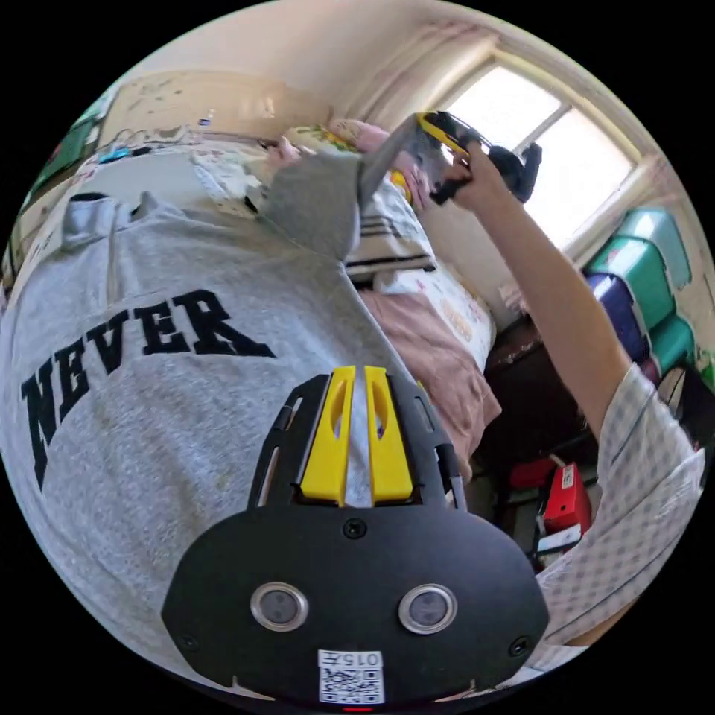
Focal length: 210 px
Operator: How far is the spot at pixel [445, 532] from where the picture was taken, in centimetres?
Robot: The camera is 4.3 cm from the spot at pixel [445, 532].
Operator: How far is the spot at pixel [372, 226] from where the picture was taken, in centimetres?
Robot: The camera is 35.5 cm from the spot at pixel [372, 226].
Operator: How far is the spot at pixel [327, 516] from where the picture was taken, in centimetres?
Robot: The camera is 4.8 cm from the spot at pixel [327, 516].
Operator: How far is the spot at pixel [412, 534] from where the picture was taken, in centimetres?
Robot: The camera is 4.3 cm from the spot at pixel [412, 534].
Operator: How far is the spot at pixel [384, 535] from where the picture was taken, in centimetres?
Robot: The camera is 4.4 cm from the spot at pixel [384, 535].
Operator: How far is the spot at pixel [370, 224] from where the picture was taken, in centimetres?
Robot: The camera is 35.3 cm from the spot at pixel [370, 224].
